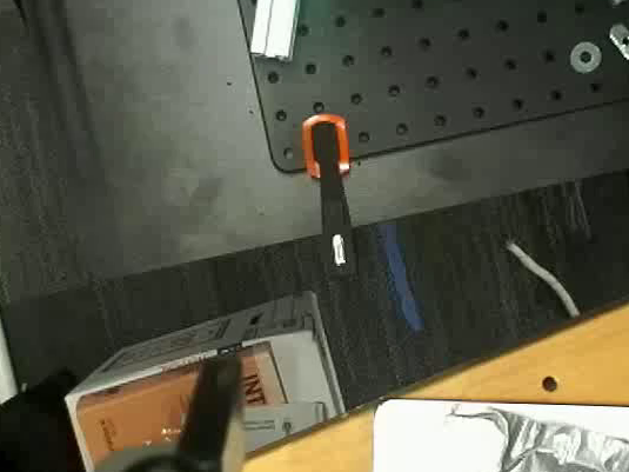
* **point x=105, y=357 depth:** 1476 millimetres.
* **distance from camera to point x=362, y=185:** 598 millimetres.
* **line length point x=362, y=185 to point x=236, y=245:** 98 millimetres.
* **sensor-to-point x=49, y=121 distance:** 624 millimetres.
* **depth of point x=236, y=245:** 610 millimetres.
